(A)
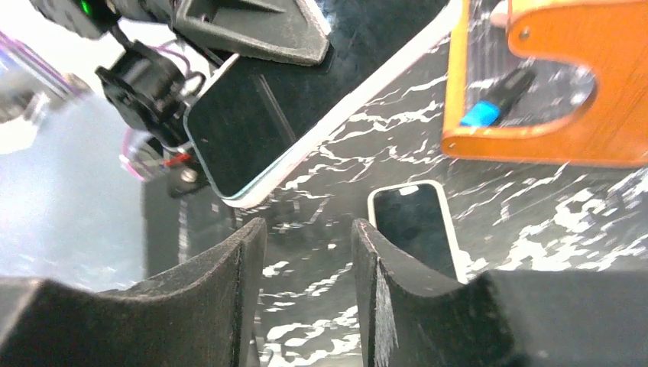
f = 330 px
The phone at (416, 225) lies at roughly 32.8 cm from the camera.
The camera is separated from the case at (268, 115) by 16.5 cm.
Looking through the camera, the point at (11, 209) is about 52.3 cm away.
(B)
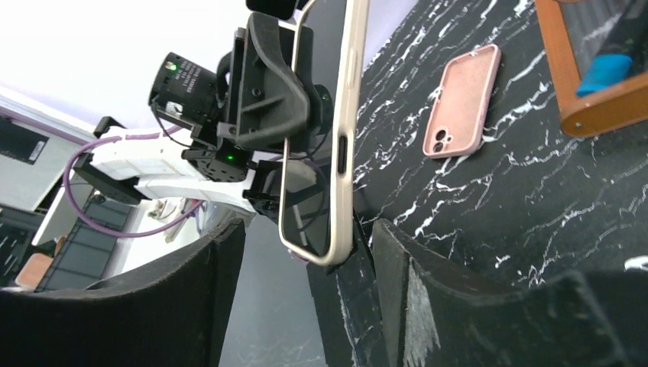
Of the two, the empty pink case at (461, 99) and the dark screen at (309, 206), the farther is the empty pink case.
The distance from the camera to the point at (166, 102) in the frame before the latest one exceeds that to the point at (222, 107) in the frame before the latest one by 22.0 cm.
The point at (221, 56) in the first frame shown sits 19.7 cm from the camera.
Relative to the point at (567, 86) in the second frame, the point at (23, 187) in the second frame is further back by 226.0 cm.
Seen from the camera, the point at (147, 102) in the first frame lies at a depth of 37.9 cm.
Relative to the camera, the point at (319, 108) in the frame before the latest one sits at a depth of 15.5 cm.
